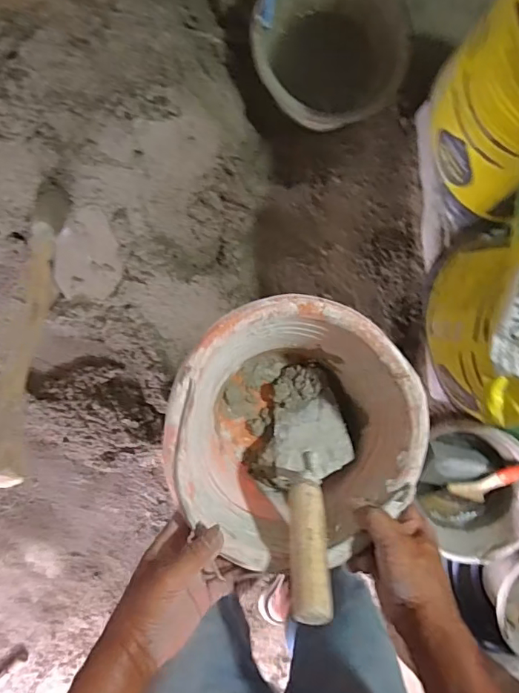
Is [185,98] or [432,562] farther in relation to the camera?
[185,98]

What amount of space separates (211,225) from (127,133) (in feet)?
0.763

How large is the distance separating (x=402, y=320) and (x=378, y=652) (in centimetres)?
67.5

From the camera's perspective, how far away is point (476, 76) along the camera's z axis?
2.202 feet

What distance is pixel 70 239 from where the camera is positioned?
101.2 centimetres

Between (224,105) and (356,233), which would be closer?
(224,105)

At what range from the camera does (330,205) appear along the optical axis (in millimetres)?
1070

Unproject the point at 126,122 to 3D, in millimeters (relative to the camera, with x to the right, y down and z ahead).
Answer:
(-247, -416, 929)

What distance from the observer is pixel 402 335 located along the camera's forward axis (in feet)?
3.587

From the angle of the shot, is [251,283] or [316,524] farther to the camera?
[251,283]

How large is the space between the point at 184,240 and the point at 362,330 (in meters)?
0.676

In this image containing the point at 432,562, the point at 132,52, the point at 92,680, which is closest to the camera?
the point at 92,680

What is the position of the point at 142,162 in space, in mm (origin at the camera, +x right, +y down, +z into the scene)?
(-227, -356, 971)

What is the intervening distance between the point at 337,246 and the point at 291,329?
1.991ft

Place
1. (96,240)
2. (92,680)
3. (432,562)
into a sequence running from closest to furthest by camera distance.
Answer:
1. (92,680)
2. (432,562)
3. (96,240)

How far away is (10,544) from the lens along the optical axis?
1.094m

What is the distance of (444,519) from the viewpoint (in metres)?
1.026

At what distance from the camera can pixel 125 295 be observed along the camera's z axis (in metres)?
1.057

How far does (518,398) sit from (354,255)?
0.611m

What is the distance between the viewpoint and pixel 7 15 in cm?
98.2

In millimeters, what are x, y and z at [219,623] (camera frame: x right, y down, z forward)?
(-53, 370, 667)

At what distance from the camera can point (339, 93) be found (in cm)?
103.4

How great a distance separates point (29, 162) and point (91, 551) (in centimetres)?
82.2
